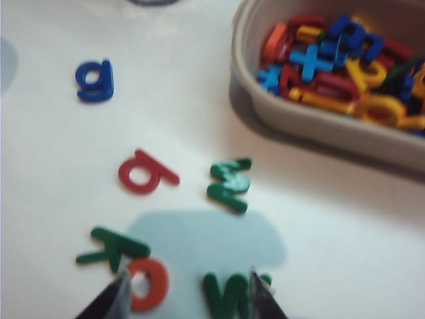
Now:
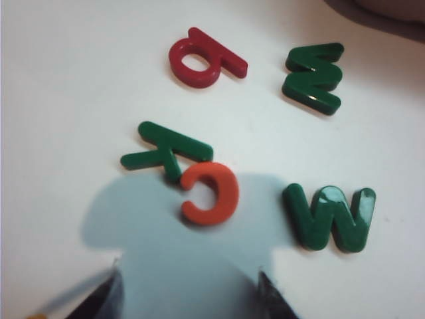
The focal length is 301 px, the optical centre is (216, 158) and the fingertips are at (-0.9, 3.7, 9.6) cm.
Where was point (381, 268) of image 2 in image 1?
out of view
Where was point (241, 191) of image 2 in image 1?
[171, 279]
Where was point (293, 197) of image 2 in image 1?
[209, 284]
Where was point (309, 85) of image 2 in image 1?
[225, 191]
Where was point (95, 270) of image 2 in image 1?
out of view
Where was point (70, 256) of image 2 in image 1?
out of view
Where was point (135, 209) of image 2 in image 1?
[86, 298]
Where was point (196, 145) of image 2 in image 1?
[136, 245]
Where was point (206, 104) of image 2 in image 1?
[147, 208]
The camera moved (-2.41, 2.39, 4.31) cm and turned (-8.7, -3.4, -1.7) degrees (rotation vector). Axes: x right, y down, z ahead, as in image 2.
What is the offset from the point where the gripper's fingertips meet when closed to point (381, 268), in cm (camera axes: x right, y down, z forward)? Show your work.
In image 1: out of view, so can't triangulate
Estimated depth ≈ 10.8 cm
Right of the camera = (x - centre x) * depth / focal length = (381 - 216) * 10.8 / 301 = 5.9 cm
Down from the camera = (y - centre y) * depth / focal length = (268 - 158) * 10.8 / 301 = 3.9 cm
From the fingertips = (right, down, depth) - fingertips = (5.9, 3.9, 10.8) - (-0.9, 3.7, 9.6) = (6.8, 0.2, 1.2) cm
Between the fingers? no
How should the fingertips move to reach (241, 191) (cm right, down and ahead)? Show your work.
In image 1: (171, 279)
Lens distortion: small
With the camera's turn undone = (171, 279) rotated by (8.7, 3.4, 1.7) degrees = (188, 227)
Parallax in x = 188 - 241 = -53 px
Pixels from centre = 188 - 216 = -28 px
Depth = (focal length * move right - pixels from centre * move ahead) / parallax = (301 * (-2.41) - (-28) * 4.31) / (-53) = (-725.41 - (-120.68)) / (-53) = -604.73 / (-53) = 11.4 cm
Right of the camera = (x - centre x) * depth / focal length = (241 - 216) * 11.4 / 301 = 0.9 cm
Down from the camera = (y - centre y) * depth / focal length = (191 - 158) * 11.4 / 301 = 1.2 cm
From the fingertips = (right, down, depth) - fingertips = (0.9, 1.2, 11.4) - (-0.9, 3.7, 9.6) = (1.8, -2.5, 1.8) cm
Between the fingers? no
